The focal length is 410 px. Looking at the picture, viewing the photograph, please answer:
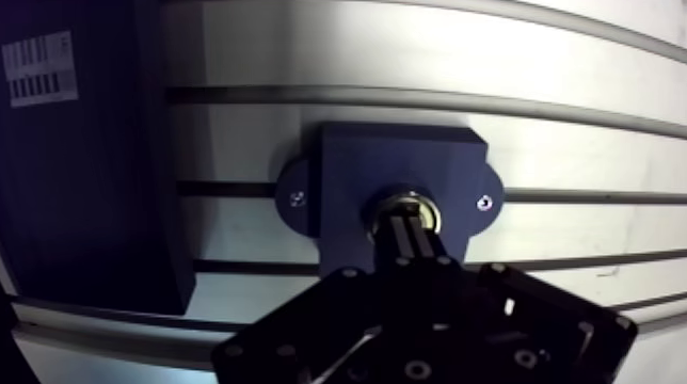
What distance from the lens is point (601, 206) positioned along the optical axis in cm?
22.4

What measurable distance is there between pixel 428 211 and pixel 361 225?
31 millimetres

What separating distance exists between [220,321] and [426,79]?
0.625ft

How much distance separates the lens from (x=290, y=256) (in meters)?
0.226

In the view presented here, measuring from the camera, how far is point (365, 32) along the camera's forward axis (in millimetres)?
174

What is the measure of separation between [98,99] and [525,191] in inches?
9.27

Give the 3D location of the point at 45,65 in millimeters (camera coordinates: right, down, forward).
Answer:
(-151, -65, 161)

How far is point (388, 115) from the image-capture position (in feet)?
0.632

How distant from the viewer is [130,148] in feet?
0.605

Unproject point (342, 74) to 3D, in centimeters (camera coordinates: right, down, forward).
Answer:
(0.0, -5.4, 18.2)

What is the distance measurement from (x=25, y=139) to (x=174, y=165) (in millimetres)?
95

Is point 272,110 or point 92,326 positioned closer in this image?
point 272,110

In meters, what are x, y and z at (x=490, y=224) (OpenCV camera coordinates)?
(0.079, 0.017, 0.209)

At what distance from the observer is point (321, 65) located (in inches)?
7.09

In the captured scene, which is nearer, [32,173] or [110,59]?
[110,59]

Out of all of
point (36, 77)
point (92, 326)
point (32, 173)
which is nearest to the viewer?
point (36, 77)

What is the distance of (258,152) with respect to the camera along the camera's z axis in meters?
0.197

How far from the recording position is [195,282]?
224mm

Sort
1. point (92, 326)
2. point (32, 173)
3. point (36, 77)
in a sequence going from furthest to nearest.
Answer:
1. point (92, 326)
2. point (32, 173)
3. point (36, 77)

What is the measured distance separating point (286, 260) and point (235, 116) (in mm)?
86

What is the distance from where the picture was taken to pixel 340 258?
0.644 ft

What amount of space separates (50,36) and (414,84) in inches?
7.22
